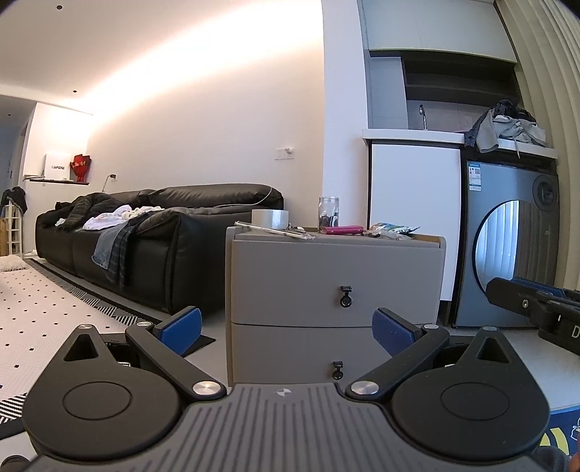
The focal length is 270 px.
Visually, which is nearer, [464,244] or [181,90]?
[464,244]

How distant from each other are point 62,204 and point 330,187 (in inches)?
102.99

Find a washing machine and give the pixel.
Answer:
(508, 254)

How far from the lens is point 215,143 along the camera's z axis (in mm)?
2318

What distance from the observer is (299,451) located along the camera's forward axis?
4.1 cm

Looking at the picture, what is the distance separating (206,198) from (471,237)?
5.754 feet

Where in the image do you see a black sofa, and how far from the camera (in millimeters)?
(145, 247), 1151 millimeters

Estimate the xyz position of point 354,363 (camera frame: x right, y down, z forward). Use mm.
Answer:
(137, 242, 496)

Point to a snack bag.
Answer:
(393,230)

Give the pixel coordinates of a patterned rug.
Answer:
[44,309]

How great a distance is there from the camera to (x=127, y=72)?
2782 millimetres

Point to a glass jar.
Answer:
(328, 214)

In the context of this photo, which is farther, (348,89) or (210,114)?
(210,114)

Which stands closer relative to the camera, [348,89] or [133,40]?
[348,89]

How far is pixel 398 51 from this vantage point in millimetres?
1371

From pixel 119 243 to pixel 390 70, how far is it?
1.99m

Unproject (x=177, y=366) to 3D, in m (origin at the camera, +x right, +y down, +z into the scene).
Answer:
(-0.031, 0.036, 0.068)

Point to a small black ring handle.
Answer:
[345,296]

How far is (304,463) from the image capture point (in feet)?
0.12

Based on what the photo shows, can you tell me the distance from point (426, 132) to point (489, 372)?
1.37m

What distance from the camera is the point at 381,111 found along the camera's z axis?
154.8 cm

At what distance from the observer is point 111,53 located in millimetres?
2281

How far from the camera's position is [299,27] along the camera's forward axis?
1.89 m
